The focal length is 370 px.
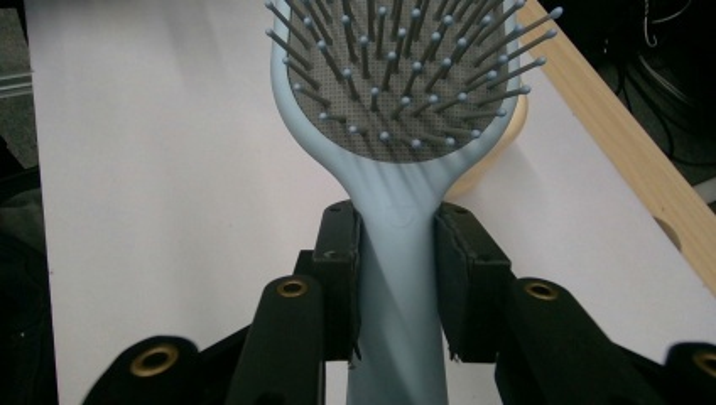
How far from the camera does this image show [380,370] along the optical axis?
0.081 m

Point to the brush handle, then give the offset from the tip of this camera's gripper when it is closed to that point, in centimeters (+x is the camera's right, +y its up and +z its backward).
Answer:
(397, 253), offset (0.0, -0.5, 2.8)

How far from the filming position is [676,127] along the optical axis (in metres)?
1.353

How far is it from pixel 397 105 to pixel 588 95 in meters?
0.457

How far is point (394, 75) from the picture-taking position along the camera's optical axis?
85 mm

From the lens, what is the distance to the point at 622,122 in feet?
1.404

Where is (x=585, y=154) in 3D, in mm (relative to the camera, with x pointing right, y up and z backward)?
(234, 49, -375)

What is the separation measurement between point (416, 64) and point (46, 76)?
403 mm

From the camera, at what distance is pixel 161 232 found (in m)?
0.290

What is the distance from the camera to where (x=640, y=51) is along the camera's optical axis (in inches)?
54.74

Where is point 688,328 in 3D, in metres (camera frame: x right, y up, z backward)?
(0.279, -0.107, -0.309)

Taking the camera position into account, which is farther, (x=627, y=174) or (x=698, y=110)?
(x=698, y=110)

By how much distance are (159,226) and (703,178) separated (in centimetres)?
166.3

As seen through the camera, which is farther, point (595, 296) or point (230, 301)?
point (595, 296)

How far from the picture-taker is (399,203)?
86 millimetres

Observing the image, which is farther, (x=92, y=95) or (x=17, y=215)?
(x=17, y=215)

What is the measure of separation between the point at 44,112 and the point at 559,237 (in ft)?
1.552

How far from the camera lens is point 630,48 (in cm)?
135.6
